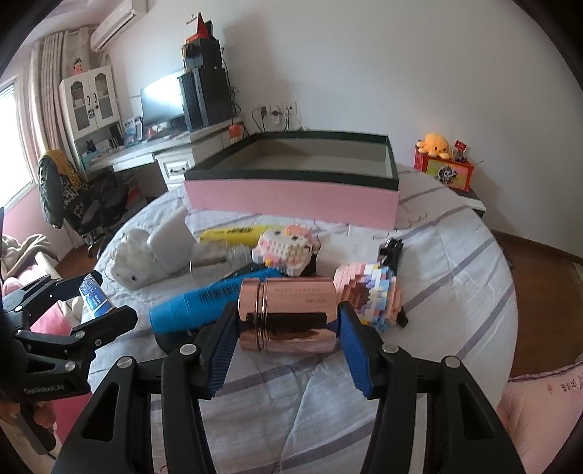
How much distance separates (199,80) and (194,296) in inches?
48.97

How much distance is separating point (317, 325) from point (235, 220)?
7.77 inches

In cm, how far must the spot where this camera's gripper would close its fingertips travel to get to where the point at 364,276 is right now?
5.3

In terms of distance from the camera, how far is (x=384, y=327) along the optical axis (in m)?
0.13

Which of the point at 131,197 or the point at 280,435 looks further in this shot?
the point at 131,197

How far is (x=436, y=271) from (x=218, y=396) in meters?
0.20

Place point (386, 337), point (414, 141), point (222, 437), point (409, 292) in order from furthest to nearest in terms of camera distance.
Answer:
point (414, 141)
point (409, 292)
point (386, 337)
point (222, 437)

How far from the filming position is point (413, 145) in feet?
3.47

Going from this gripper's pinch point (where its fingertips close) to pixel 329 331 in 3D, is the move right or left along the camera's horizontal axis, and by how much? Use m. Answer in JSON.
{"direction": "right", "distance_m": 0.020}

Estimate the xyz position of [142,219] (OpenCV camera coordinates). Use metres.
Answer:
(-0.230, -0.048, 0.304)

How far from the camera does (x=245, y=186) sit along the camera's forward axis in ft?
0.84

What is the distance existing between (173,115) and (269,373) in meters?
1.68

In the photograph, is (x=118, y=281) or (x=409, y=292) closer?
(x=409, y=292)

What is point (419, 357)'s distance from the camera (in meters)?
0.12

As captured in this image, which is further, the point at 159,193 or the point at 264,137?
the point at 159,193

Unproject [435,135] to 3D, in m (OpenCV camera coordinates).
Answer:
(0.755, -0.583, 0.847)

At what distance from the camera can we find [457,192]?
2.954 ft

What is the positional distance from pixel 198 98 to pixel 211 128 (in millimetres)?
205

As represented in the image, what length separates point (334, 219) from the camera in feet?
0.80

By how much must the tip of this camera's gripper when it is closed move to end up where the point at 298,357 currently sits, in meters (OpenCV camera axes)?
(0.007, 0.032, 0.003)

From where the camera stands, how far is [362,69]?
0.88 metres

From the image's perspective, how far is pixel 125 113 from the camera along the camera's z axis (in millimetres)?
1462

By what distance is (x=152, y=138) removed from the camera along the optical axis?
135.0cm

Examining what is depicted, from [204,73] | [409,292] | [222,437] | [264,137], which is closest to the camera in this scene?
[222,437]

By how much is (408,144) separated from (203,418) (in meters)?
1.42

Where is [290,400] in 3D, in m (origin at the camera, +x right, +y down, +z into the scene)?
(0.002, 0.087, 0.109)

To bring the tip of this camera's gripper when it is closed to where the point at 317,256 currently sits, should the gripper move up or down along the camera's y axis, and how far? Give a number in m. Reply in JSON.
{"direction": "up", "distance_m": 0.031}
